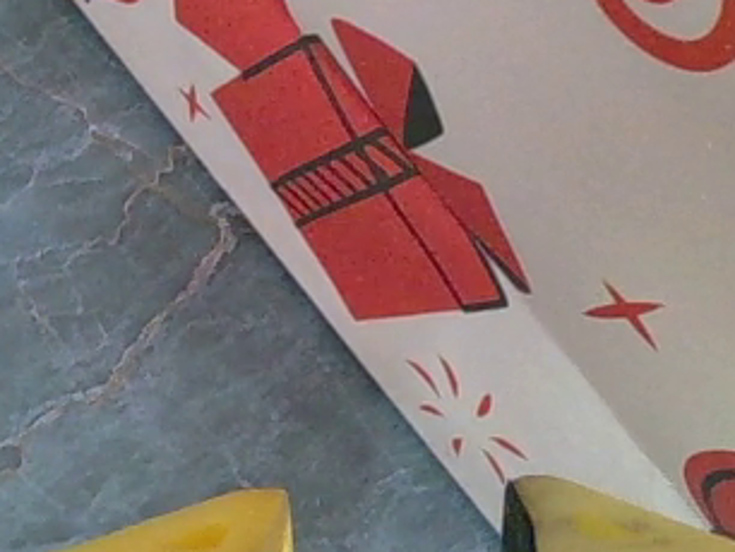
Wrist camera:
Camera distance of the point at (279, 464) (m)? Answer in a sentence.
Looking through the camera, the point at (279, 464) is about 0.171 metres away.
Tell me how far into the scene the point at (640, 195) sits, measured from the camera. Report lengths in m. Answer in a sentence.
The estimated depth of the point at (640, 195) from the camera is 0.085 metres.
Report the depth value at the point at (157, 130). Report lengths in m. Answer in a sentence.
The point at (157, 130) appears at a camera distance of 0.183 metres.
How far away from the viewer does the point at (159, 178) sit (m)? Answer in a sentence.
In this image, the depth of the point at (159, 178) is roughly 0.180 metres.
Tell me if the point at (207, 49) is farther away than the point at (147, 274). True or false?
false
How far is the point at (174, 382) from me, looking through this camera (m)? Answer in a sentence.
The range from the camera to the point at (174, 382) is 0.171 metres.
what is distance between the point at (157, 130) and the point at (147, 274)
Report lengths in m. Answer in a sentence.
The direct distance between the point at (157, 130) and the point at (147, 274) works out to 0.029 metres.
